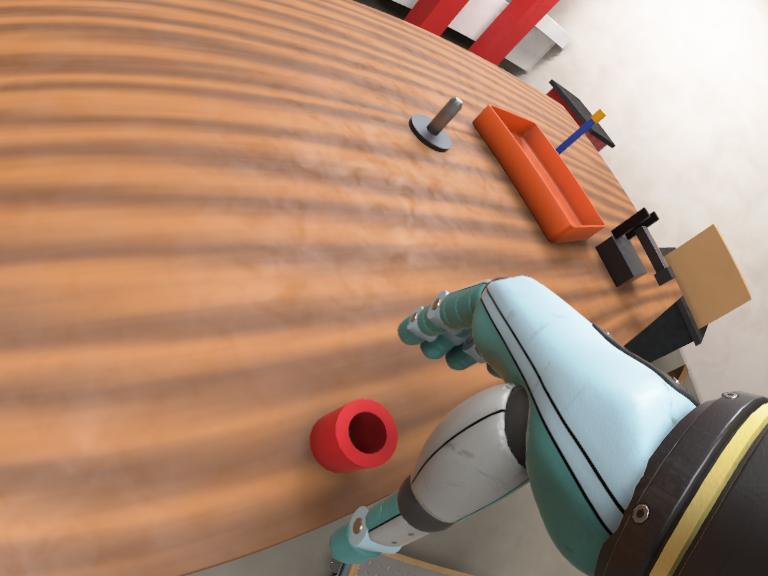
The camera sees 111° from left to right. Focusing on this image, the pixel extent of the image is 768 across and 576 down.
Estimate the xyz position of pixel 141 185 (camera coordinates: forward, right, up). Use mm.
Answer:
(255, -184, 78)

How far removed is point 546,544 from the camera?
130.9 cm

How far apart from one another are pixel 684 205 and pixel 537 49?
2.64 metres

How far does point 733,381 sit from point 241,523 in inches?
186.66

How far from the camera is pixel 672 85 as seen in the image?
10.228 feet

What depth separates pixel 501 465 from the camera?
88mm

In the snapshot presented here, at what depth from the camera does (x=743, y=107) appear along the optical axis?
254.1 cm

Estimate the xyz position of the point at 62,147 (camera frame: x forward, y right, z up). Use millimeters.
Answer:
(226, -254, 111)

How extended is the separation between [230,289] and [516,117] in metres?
0.64

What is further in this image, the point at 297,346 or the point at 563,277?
the point at 563,277

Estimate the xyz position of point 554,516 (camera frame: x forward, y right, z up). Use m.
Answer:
(0.069, 0.036, -0.048)

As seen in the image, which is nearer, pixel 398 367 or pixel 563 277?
pixel 398 367

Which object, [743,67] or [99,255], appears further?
[743,67]

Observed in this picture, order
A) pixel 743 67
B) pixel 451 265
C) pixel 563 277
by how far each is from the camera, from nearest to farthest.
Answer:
pixel 451 265 < pixel 563 277 < pixel 743 67

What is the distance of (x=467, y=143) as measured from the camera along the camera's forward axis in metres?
0.59

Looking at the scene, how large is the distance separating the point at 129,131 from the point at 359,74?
35.7 centimetres

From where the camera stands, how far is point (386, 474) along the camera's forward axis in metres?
0.26

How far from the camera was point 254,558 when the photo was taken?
2.663 feet

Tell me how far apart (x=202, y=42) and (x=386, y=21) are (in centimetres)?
50.9

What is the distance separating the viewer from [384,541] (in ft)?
0.39

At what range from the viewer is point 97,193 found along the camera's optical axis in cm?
23.1

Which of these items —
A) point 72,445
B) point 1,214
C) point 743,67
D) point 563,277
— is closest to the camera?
point 72,445

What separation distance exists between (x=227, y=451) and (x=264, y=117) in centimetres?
31.4
